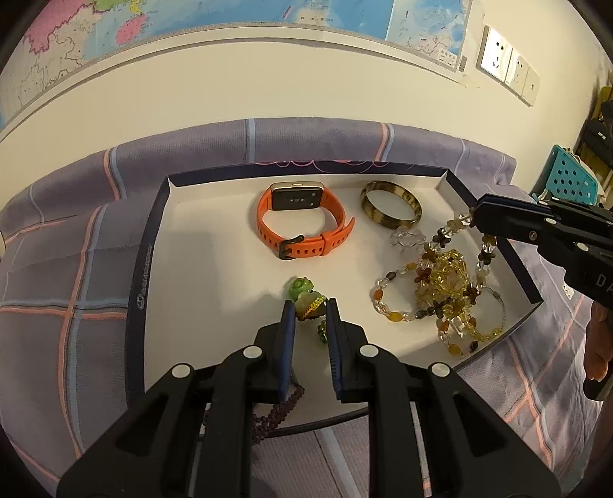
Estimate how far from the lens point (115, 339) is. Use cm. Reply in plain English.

I'd estimate 10.5 cm.

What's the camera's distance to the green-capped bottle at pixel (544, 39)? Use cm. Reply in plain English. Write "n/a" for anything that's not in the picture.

n/a

